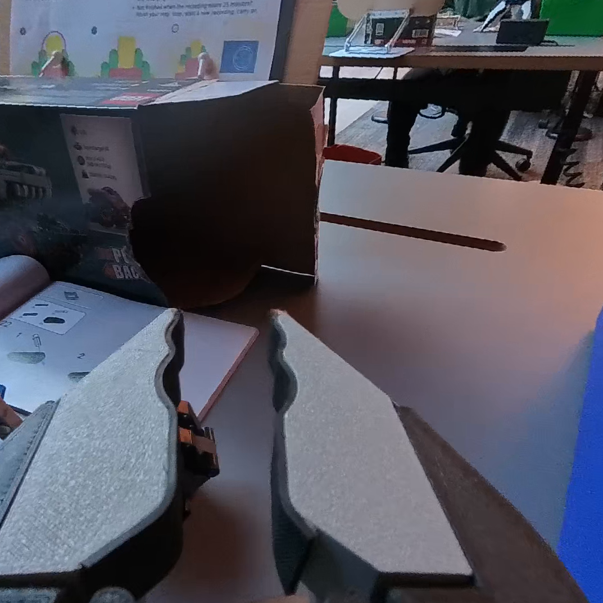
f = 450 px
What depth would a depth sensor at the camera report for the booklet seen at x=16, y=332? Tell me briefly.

Roughly 31 cm from the viewpoint.

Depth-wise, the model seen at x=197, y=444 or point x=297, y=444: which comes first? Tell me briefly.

point x=297, y=444

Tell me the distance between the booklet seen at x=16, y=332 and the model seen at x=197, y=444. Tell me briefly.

I get 21 cm.

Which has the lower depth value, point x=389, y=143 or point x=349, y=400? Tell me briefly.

Point x=349, y=400 is closest.

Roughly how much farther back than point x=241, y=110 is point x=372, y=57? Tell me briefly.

Depth difference is 122 cm.

